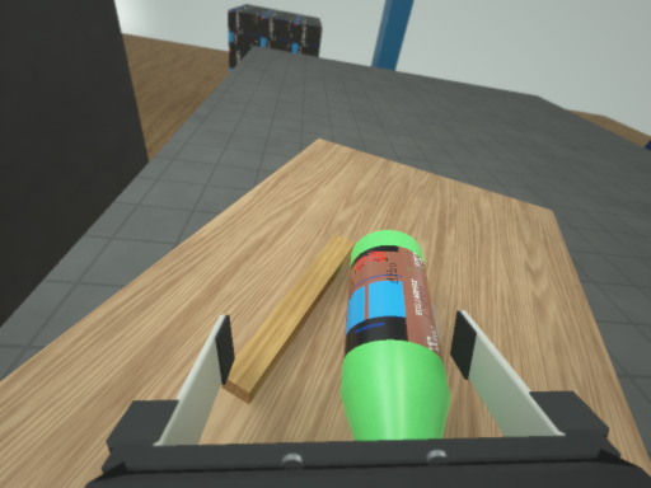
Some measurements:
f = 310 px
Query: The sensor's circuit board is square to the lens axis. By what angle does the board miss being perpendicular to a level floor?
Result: 39°
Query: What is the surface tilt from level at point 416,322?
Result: 13°
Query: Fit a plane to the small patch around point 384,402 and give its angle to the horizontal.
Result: 35°
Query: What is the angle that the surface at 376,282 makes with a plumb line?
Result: 59°
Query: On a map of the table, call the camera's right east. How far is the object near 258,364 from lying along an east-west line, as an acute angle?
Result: 64°
